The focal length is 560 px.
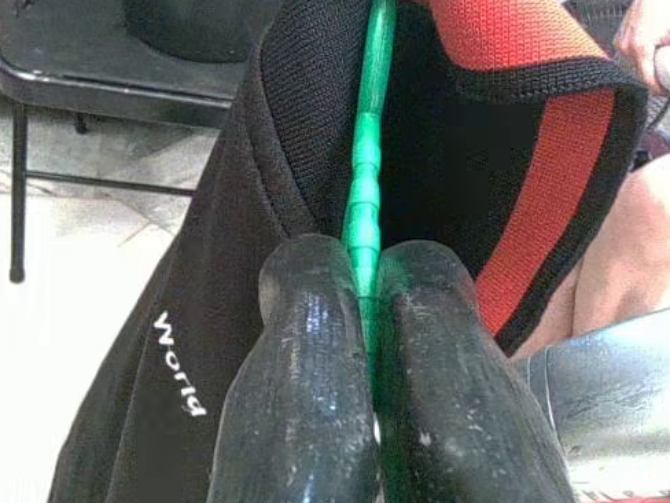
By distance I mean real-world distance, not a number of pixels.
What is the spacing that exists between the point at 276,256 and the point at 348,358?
32 mm

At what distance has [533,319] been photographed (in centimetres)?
12.7

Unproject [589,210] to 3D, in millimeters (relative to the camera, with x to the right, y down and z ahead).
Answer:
(51, -8, 112)

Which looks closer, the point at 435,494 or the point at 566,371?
the point at 435,494

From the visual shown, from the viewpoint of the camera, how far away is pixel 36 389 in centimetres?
77.9

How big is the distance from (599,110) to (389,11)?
0.047 metres

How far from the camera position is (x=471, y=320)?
7.3 centimetres

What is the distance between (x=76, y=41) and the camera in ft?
2.338

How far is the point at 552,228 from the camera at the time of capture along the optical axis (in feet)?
0.384

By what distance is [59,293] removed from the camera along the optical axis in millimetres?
876

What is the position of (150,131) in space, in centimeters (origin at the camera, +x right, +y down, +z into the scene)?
(-39.5, -25.6, 116.4)

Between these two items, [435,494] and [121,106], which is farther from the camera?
[121,106]

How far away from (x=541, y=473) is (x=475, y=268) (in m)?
0.074

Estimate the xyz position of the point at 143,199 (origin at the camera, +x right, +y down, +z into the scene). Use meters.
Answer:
(-0.363, -0.097, 1.035)

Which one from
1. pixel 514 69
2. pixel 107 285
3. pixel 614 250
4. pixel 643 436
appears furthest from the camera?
pixel 107 285

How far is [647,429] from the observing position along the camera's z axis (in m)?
0.296

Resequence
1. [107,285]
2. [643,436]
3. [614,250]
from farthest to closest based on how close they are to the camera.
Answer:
1. [107,285]
2. [614,250]
3. [643,436]

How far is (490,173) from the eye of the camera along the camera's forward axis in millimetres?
121

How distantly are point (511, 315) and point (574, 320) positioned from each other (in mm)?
576

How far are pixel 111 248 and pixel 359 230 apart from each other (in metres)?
0.934

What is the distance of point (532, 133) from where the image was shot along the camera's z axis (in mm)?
112

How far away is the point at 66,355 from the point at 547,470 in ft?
2.895
